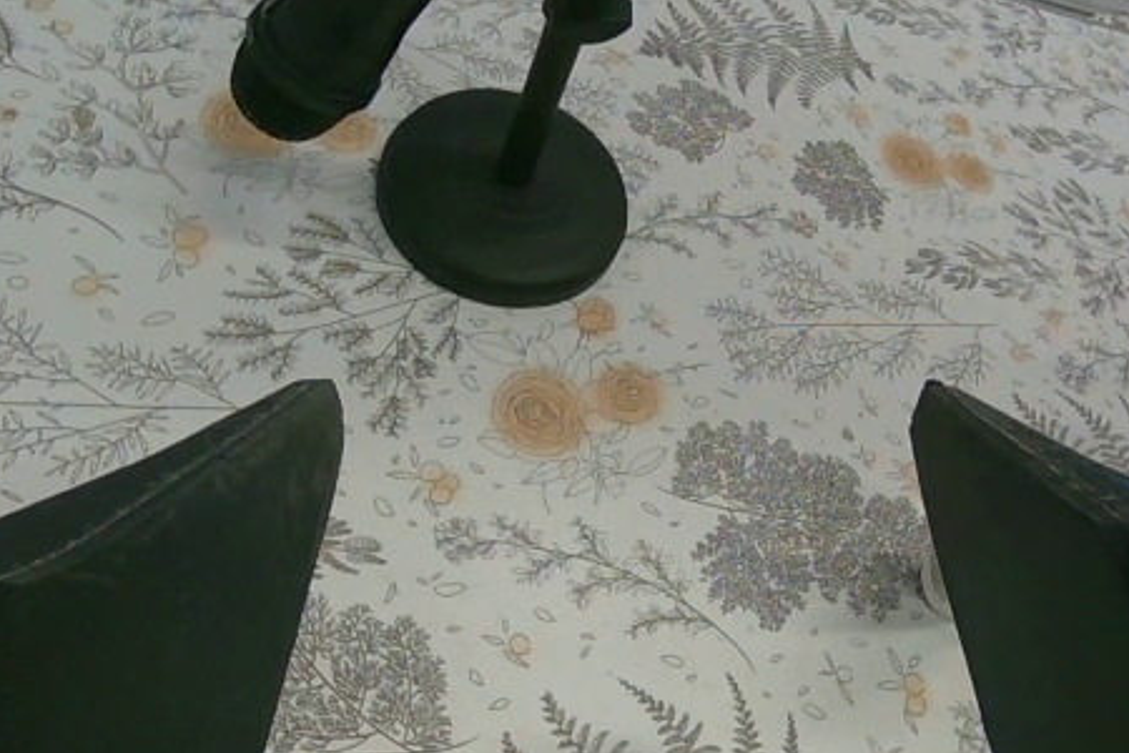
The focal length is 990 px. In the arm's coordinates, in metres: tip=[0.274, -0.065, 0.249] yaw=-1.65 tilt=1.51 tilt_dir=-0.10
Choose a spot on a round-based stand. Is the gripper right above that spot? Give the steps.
Round-based stand: at (510, 247)
Spot straight below the gripper: (387, 724)
Gap right in the picture: about 0.020 m
Gap up in the picture: about 0.190 m
Picture right, in the arm's axes = (cos(yaw), sin(yaw)) = (cos(-1.65), sin(-1.65)) = (-0.079, -0.997)
Picture up, in the arm's axes = (-sin(yaw), cos(yaw)) = (0.997, -0.079)
Move = gap right * picture right + gap up * picture up = 0.020 * (-0.079, -0.997) + 0.190 * (0.997, -0.079) = (0.188, -0.035) m
Goal = tip + move = (0.274, -0.065) + (0.188, -0.035) = (0.462, -0.100) m
Length of the move = sqrt(0.188^2 + (-0.035)^2) = 0.191 m
Lined up (within 0.02 m)? 0.191 >= 0.02, so no
